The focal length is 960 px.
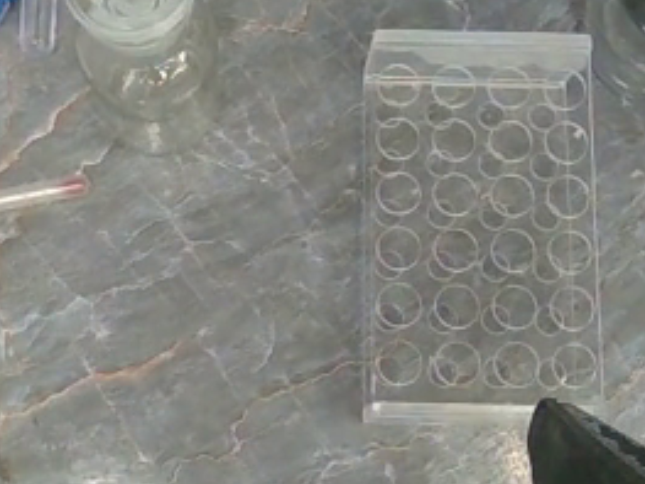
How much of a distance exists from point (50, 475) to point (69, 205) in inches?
3.83

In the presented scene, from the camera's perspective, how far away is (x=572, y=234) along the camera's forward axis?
32.7cm

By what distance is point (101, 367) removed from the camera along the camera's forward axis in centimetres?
33.5

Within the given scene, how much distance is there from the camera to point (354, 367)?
0.342 meters

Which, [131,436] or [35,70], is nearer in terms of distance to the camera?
[131,436]

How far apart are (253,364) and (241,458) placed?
0.108ft

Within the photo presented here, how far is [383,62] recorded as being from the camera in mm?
339

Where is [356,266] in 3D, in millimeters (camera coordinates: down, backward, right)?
(9, -350, 12)

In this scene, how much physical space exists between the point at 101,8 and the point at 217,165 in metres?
0.093

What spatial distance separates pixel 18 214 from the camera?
0.346 metres

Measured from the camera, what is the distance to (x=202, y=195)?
0.353 m

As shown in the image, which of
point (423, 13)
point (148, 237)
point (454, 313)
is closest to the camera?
point (454, 313)

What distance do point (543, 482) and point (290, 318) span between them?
0.206m

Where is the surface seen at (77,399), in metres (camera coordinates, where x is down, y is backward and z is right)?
(0.055, -0.332, -0.087)

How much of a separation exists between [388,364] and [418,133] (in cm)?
8.0

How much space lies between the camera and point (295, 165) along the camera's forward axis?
14.09 inches

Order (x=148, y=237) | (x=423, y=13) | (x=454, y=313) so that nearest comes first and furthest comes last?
1. (x=454, y=313)
2. (x=148, y=237)
3. (x=423, y=13)

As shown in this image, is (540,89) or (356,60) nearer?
(540,89)

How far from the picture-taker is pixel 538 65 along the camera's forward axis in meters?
0.338

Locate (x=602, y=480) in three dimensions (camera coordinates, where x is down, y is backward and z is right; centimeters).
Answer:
(3.0, -11.9, 3.4)

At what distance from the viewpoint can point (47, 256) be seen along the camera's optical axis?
34.3 cm

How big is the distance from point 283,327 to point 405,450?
6.1 cm

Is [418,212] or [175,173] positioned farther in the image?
[175,173]
